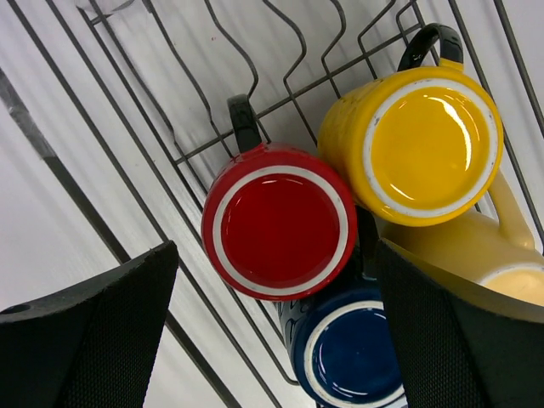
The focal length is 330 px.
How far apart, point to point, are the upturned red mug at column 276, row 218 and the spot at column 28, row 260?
about 23.8 cm
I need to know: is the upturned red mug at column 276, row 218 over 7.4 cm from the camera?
yes
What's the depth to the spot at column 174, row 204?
about 27.4 cm
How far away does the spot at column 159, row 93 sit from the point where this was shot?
about 25.6 cm
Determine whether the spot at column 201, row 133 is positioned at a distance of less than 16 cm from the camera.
no
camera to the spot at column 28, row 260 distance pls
about 27.7 cm
